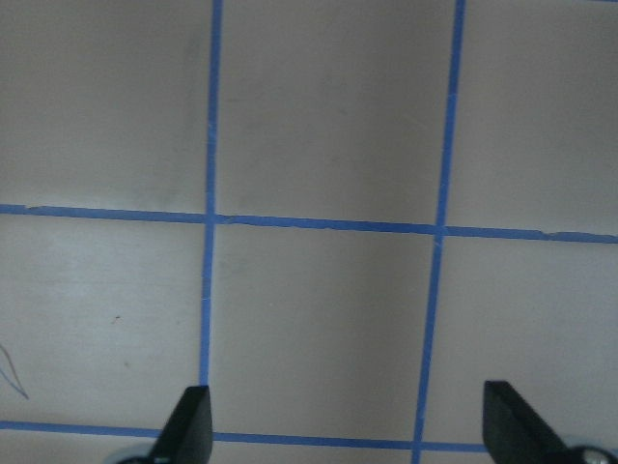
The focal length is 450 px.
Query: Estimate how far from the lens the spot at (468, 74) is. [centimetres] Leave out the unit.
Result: 44.5
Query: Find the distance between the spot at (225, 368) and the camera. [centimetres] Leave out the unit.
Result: 48.2
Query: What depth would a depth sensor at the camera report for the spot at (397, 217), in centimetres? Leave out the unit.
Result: 46.2
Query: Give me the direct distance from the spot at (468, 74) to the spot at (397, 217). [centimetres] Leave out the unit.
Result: 15.6
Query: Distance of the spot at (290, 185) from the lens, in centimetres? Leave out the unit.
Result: 45.8
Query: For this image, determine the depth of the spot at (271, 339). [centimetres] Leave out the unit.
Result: 47.8
